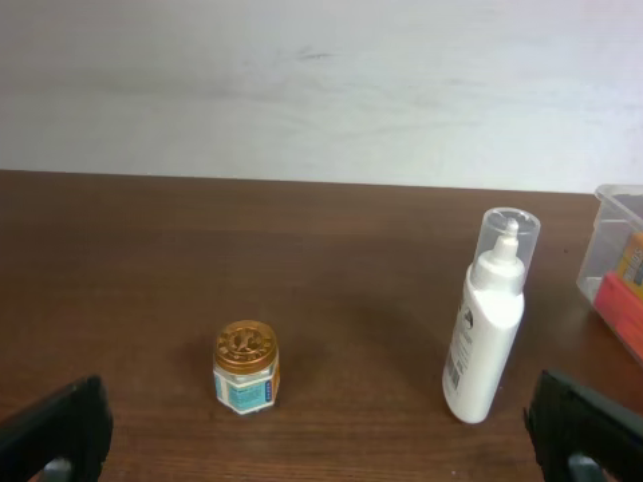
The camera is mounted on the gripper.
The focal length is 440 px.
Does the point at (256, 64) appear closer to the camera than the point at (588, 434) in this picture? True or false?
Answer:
False.
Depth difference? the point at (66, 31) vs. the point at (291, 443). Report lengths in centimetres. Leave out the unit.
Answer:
28.4
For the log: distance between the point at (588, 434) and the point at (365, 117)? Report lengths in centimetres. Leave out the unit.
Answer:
55.2
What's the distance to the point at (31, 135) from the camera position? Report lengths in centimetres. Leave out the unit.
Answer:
62.7
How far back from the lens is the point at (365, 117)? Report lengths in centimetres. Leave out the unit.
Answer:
59.1
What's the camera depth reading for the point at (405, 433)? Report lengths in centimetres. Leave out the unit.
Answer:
28.0
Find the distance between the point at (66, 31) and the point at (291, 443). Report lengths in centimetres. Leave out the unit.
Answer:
57.8
